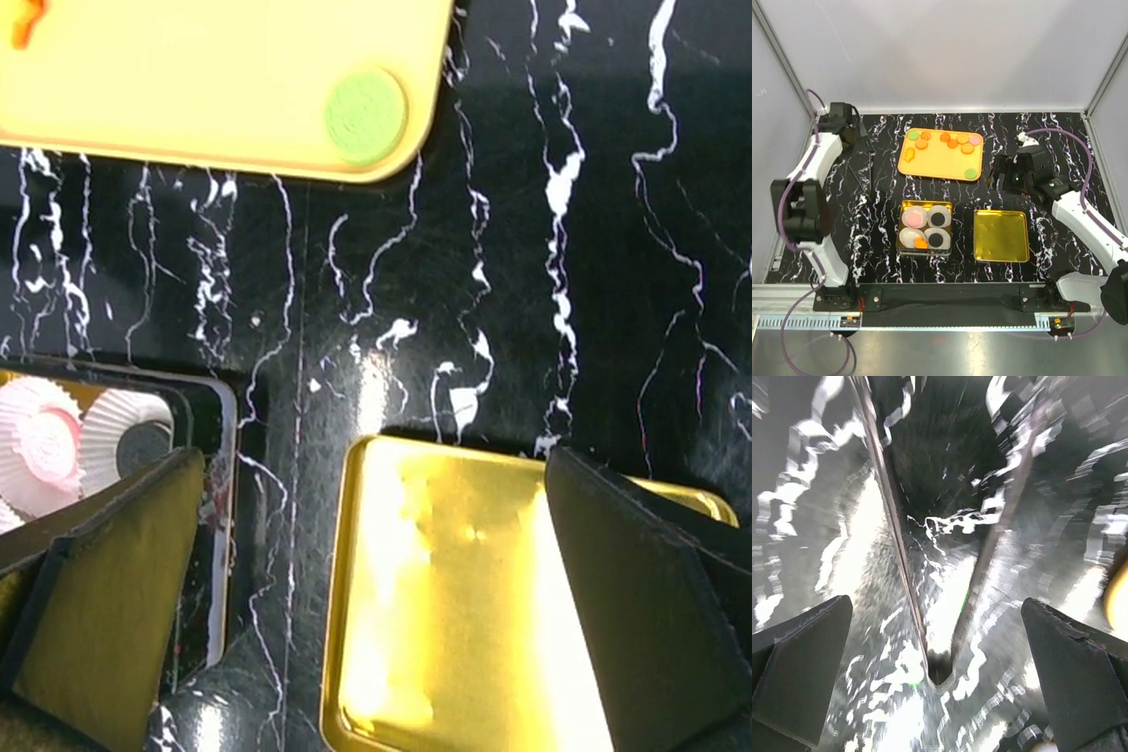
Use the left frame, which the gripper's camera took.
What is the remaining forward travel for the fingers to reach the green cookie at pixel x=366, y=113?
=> roughly 206 mm
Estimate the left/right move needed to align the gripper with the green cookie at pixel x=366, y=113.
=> 4 mm left
